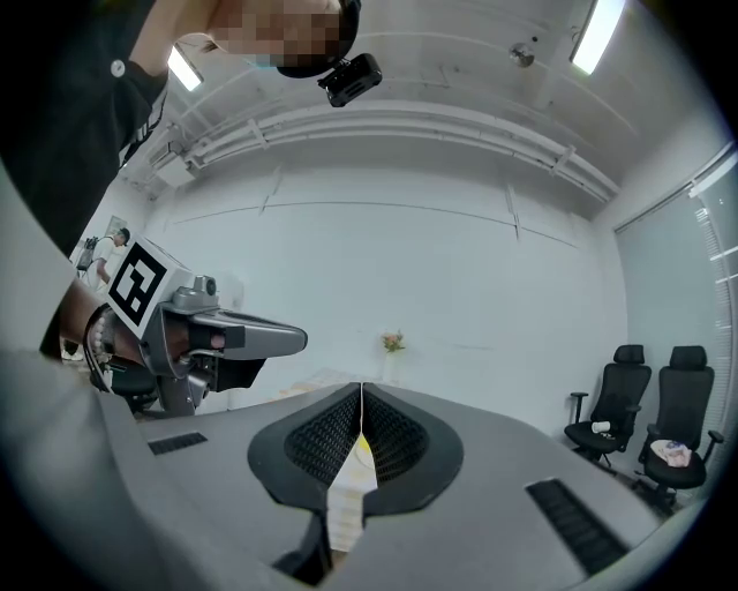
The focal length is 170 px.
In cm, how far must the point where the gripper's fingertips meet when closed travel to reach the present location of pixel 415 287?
112.2

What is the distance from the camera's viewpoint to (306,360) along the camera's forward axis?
1183 mm

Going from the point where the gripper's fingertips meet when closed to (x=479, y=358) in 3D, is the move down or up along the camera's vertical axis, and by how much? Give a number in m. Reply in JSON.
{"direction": "down", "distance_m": 0.374}

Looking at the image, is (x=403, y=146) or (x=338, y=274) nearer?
(x=338, y=274)

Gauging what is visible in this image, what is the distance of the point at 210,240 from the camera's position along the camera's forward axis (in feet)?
4.96

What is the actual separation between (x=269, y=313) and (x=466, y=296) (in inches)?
58.32

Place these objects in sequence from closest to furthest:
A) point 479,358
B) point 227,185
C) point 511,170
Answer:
point 479,358 < point 511,170 < point 227,185

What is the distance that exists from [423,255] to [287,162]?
71.07 inches

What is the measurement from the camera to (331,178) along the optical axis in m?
1.43

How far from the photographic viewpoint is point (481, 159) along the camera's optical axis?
1.29 metres

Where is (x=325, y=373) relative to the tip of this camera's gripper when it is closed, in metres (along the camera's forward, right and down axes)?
(0.929, -0.266, 0.445)

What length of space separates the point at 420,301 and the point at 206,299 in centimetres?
113.7

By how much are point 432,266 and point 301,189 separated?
1.38 meters

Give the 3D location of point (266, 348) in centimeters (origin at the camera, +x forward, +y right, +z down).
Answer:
(13.3, -8.7, 4.5)

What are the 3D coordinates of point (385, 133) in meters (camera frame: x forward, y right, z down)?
(1.096, 0.135, -1.291)

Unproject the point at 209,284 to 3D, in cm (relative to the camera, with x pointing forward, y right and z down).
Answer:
(15.2, -17.5, -1.1)

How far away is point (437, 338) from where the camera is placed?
43.21 inches

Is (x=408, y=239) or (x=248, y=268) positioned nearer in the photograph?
(x=408, y=239)

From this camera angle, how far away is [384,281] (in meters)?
1.21

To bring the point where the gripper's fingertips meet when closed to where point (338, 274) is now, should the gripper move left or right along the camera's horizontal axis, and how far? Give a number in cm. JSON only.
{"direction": "left", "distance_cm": 21.5}

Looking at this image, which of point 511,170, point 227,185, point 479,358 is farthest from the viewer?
point 227,185

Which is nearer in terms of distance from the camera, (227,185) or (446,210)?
(446,210)

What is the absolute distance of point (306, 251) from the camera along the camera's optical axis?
1322mm

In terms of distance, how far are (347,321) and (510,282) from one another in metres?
1.21

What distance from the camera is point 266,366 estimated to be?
1.21 metres

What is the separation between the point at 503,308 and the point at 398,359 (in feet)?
2.69

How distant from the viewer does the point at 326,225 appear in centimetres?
133.6
